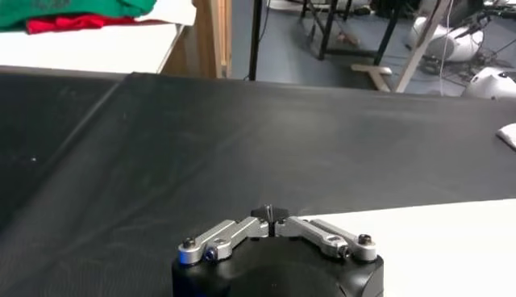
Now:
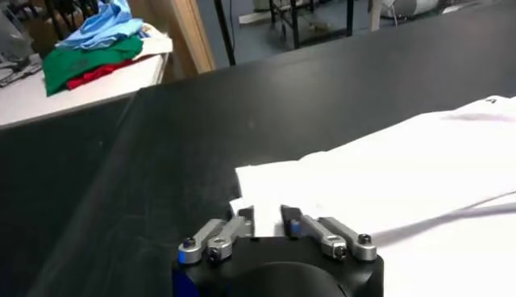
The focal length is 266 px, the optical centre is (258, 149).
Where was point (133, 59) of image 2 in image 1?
[136, 19]
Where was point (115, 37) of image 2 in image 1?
out of view
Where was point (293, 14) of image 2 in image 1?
[329, 17]
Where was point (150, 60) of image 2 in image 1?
[159, 26]
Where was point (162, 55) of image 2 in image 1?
[177, 25]
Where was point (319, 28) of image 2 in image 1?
[349, 41]
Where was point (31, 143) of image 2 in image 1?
out of view
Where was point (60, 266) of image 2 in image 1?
out of view
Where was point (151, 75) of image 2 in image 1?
[155, 53]
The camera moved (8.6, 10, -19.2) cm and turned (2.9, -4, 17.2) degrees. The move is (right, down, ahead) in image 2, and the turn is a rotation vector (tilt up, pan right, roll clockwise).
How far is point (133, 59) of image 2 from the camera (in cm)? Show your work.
In image 1: (136, 19)
Lens distortion: small
With the camera's turn undone = (136, 19) rotated by (-2.9, 4, -17.2) degrees = (131, 76)
Parallax in y = 76 - 59 = 17 px
Pixels from centre = 76 - 149 = -73 px
Depth = (focal length × move down - pixels from centre × move ahead) / parallax = (266 × 10 - (-73) × (-19.2)) / 17 = (2660 - 1401.6) / 17 = 1258.4 / 17 = 74.0 cm
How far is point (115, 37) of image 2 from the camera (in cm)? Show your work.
In image 1: out of view, so can't triangulate
Depth by eye ≈ 73.9 cm
